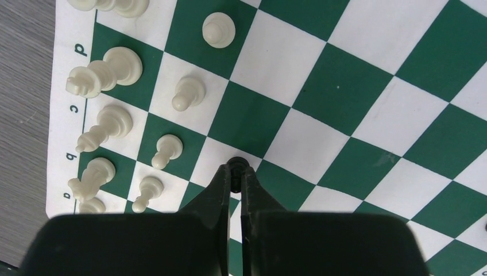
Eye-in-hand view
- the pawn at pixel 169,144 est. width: 14 mm
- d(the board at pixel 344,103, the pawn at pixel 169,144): 102 mm
